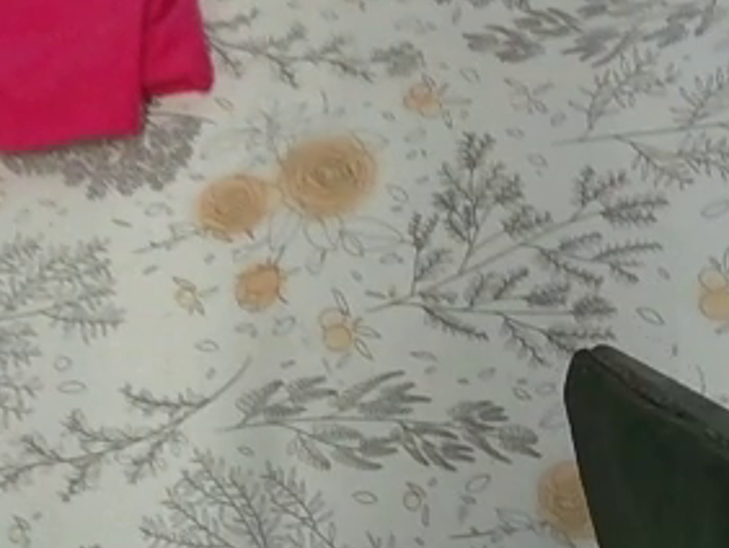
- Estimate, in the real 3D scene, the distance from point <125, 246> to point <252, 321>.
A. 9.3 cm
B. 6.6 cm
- B. 6.6 cm
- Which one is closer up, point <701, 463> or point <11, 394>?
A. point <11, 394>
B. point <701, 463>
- B. point <701, 463>
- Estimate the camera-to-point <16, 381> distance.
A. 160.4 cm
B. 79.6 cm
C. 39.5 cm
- C. 39.5 cm
